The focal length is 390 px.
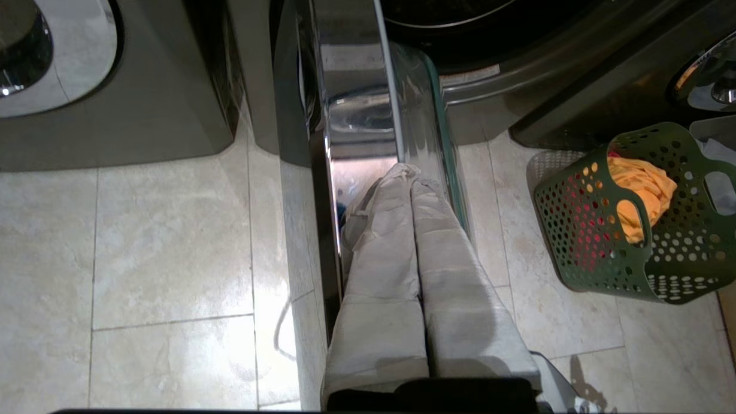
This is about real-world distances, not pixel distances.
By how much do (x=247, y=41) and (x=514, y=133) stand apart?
0.836 m

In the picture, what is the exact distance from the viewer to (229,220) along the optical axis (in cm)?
95.5

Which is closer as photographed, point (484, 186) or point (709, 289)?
point (709, 289)

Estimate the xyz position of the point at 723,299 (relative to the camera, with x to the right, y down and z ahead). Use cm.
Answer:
(109.6, 28.7, 117.2)

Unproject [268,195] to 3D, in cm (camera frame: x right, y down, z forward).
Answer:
(-24.9, -3.0, 98.4)

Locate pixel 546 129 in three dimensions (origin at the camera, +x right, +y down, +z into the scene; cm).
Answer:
(48.2, -21.1, 104.0)

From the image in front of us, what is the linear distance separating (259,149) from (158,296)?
420 millimetres

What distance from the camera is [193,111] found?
2.431ft

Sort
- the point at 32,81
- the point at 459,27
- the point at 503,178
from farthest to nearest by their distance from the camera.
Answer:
the point at 503,178
the point at 459,27
the point at 32,81

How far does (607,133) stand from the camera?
3.427 feet

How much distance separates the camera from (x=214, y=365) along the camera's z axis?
88.5 cm

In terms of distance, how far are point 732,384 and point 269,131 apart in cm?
149.5

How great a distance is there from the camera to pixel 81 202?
2.957 feet

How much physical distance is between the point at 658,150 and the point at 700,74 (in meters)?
0.245

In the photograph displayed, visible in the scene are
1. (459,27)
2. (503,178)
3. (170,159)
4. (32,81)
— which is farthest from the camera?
(503,178)

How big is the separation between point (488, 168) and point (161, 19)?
87.9 centimetres

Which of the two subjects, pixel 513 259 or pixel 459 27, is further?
pixel 513 259

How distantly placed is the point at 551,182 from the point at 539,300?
1.066 ft

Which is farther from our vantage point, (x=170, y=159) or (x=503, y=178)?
(x=503, y=178)

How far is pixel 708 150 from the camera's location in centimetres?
108.4

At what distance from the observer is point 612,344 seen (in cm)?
108.0

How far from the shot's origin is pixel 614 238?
0.838 m

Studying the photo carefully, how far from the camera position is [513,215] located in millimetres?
1100
